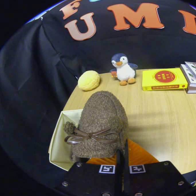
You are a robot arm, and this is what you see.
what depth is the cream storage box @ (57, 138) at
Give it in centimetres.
33.2 centimeters.
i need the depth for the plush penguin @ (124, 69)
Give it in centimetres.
Estimated at 54.8 centimeters.
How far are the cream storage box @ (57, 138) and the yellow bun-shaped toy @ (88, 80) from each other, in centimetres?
Approximately 45.6 centimeters.
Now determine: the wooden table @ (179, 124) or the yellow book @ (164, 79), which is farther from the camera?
The yellow book is farther.
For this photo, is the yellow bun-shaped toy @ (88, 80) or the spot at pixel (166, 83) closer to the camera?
The spot at pixel (166, 83) is nearer.
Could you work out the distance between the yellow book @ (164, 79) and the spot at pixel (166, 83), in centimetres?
Best guess: 4.2 centimeters.
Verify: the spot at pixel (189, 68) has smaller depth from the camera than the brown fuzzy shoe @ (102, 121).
No.
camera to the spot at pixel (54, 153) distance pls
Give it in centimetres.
It's 28.7 centimeters away.
